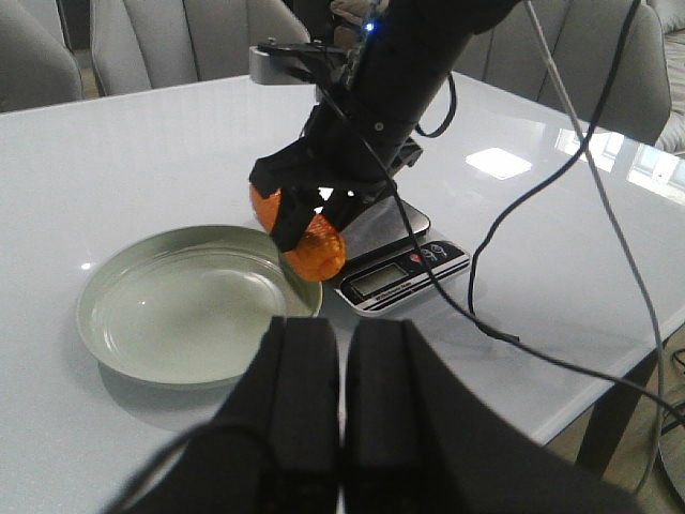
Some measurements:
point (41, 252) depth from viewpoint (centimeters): 52
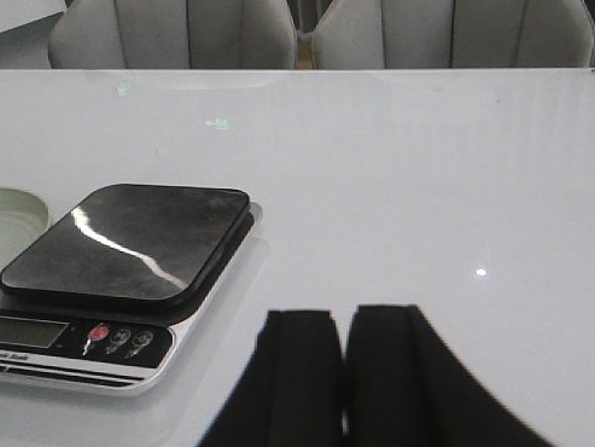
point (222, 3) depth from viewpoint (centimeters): 116
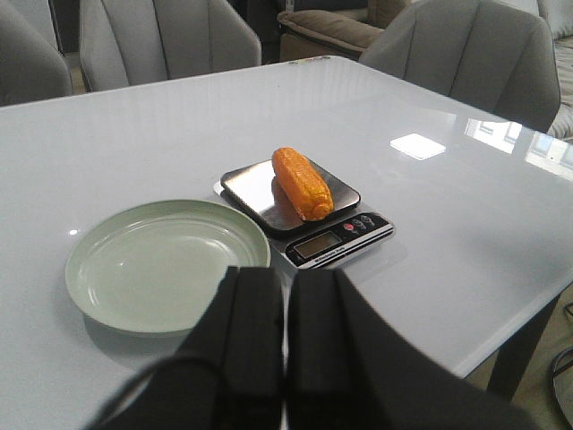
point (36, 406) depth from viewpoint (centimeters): 34
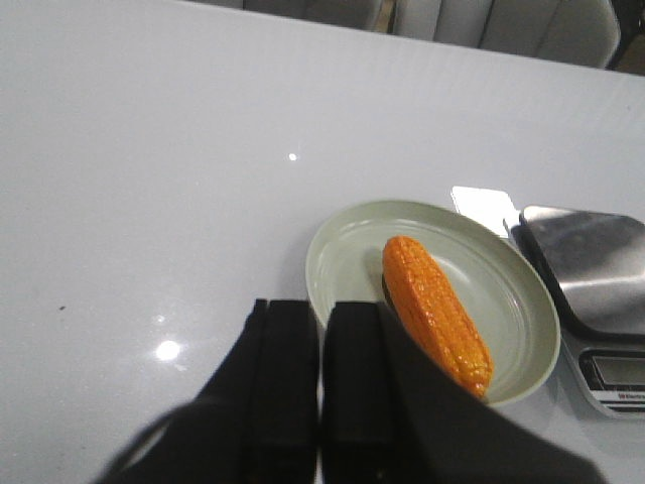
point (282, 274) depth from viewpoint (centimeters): 39
